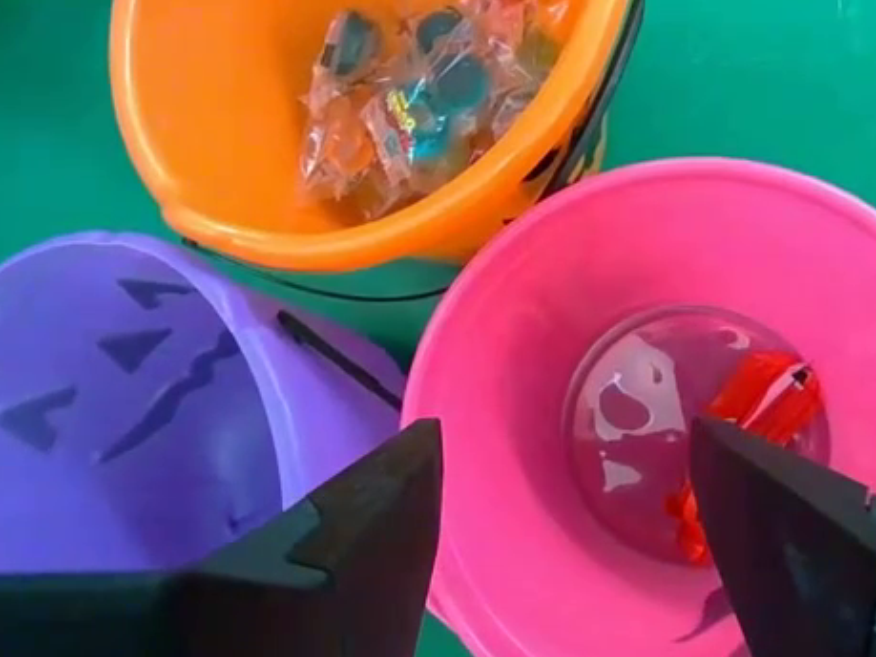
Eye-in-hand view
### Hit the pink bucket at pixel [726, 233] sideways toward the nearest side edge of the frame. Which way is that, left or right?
Right.

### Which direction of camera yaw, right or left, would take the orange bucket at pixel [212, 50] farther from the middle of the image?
Right.

